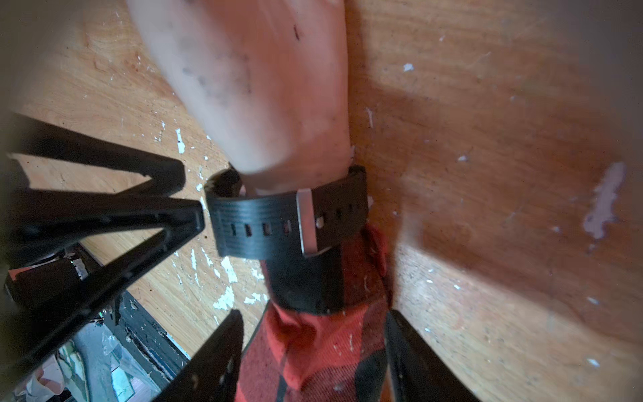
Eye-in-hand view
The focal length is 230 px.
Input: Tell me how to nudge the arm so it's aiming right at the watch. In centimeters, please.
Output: 0.6 cm left and 3.9 cm up.
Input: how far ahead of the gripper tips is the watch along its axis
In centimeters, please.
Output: Close to 1.4 cm.
